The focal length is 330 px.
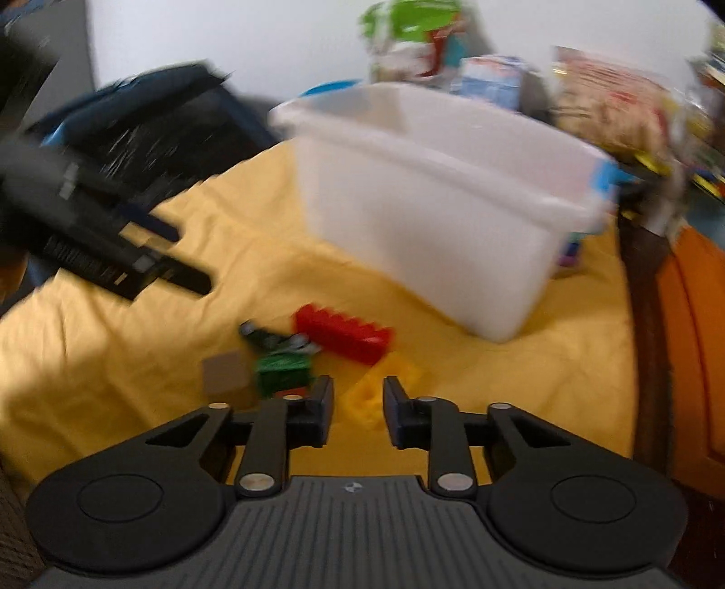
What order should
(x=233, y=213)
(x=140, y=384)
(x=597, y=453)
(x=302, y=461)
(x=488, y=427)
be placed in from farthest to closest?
1. (x=233, y=213)
2. (x=140, y=384)
3. (x=302, y=461)
4. (x=488, y=427)
5. (x=597, y=453)

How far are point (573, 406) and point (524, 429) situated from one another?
178mm

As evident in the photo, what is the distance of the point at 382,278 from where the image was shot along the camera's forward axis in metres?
0.291

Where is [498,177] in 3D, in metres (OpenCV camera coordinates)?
(0.075, -0.065, 0.160)

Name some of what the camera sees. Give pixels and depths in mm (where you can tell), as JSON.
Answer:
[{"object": "small brown square", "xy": [224, 374], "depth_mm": 195}, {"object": "yellow brick", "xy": [376, 394]}, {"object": "dark bag", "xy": [150, 118], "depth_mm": 451}, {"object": "clear plastic container", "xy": [435, 150]}, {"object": "red brick", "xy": [345, 333], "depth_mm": 227}, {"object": "green block", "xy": [283, 372], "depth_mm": 205}]

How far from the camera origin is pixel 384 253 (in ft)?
0.895

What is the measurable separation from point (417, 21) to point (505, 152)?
393mm

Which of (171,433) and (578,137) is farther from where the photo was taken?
(578,137)

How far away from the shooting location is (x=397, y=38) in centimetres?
47.1

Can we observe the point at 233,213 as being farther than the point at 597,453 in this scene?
Yes

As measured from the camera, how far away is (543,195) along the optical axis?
0.481ft

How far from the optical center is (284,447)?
0.223 feet

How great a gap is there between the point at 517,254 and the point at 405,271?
0.101 meters

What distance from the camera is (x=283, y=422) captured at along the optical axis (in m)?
0.079

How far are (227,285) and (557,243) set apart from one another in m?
0.257

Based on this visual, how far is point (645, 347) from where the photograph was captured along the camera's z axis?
0.860ft

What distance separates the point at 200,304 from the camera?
26.8 centimetres

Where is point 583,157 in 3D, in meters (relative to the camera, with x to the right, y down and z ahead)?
(0.203, -0.129, 0.234)
